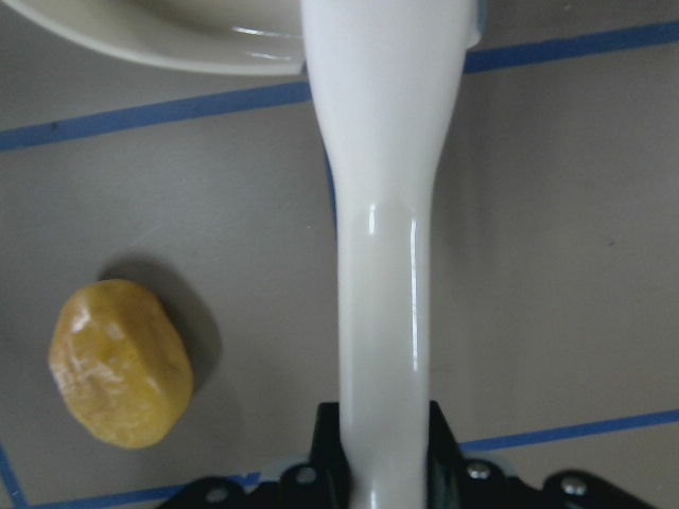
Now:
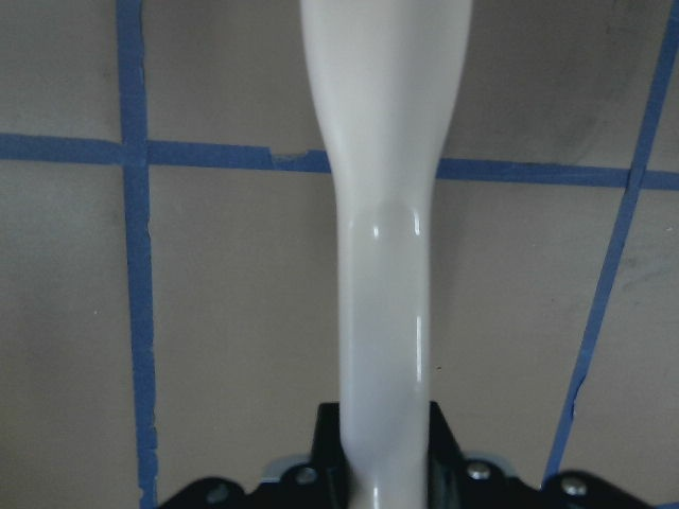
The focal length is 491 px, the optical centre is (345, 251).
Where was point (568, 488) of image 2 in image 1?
on the gripper
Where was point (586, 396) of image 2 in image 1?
out of view
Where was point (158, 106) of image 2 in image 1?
hidden
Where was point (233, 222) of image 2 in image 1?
hidden
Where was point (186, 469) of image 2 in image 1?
hidden
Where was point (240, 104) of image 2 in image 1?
hidden
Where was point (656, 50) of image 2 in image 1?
out of view
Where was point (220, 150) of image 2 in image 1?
hidden
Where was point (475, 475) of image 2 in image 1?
on the gripper
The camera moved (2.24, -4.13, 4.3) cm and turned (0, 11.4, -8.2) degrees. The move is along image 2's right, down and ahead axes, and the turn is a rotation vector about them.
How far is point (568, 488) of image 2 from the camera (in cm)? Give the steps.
In image 1: it moves with the camera, so can't triangulate
Estimated depth ≈ 10.4 cm
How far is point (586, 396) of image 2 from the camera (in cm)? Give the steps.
In image 1: out of view, so can't triangulate
Estimated depth ≈ 30.4 cm
